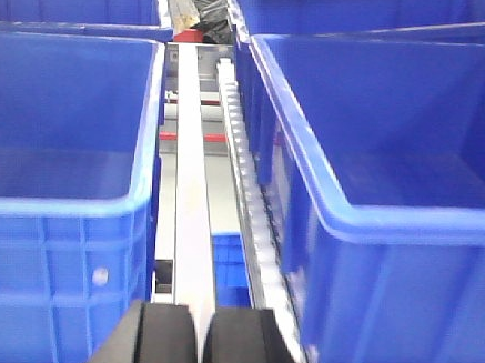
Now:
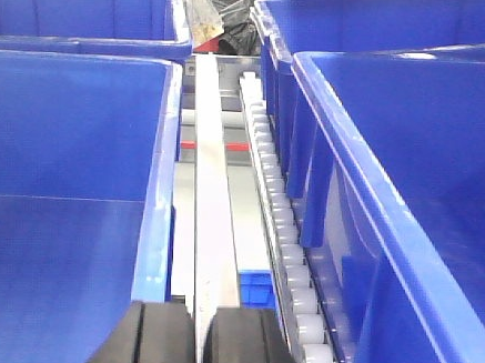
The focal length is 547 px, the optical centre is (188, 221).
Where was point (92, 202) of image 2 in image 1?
[95, 155]
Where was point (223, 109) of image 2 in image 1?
[203, 89]
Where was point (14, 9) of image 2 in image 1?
[21, 3]
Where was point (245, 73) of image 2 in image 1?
[221, 60]
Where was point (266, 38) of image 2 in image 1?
[234, 26]
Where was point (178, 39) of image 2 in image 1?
[161, 25]
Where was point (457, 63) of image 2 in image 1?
[378, 42]
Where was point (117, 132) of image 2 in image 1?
[114, 97]
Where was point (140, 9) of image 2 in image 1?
[130, 3]
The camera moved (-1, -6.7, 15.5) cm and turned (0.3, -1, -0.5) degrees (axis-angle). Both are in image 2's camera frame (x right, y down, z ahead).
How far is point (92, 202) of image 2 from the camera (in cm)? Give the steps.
In image 1: (95, 155)
Lens distortion: small
Corrected for the turn = (95, 155) rotated by (-0.3, 1, 0.5) degrees = (105, 157)
Parallax in y = 157 - 202 = -45 px
Pixels from centre = 157 - 221 = -64 px
Depth = (focal length * move down - pixels from centre * move ahead) / parallax = (547 * (-6.7) - (-64) * 15.5) / (-45) = (-3664.9 - (-992)) / (-45) = -2672.9 / (-45) = 59.4 cm
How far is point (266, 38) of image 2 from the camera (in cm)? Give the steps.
In image 1: (234, 26)
Lens distortion: small
Corrected for the turn = (234, 26) rotated by (-0.3, 1, 0.5) degrees = (245, 29)
Parallax in x = 245 - 266 = -21 px
Pixels from centre = 245 - 188 = 57 px
Depth = (focal length * move right - pixels from centre * move ahead) / parallax = (547 * (-1) - 57 * 15.5) / (-21) = (-547 - 883.5) / (-21) = -1430.5 / (-21) = 68.1 cm
